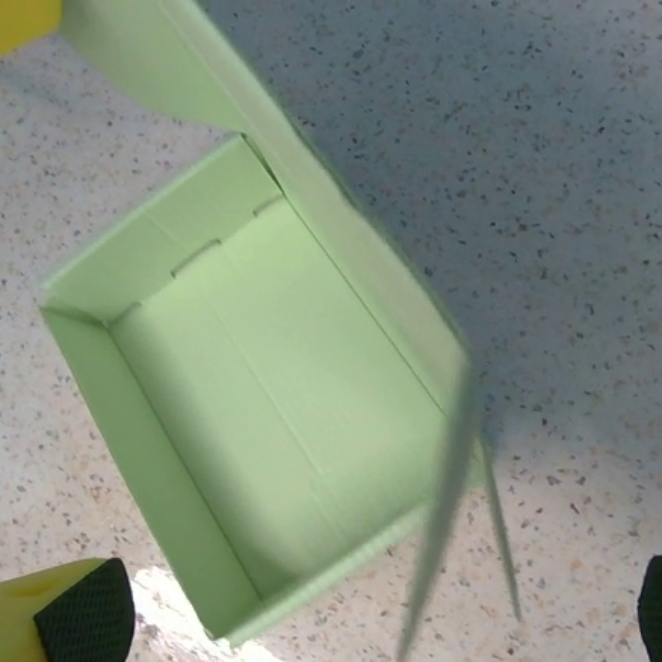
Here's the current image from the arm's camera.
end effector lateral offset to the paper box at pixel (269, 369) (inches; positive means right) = -1.8
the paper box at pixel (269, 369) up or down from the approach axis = down
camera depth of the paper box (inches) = 9.6
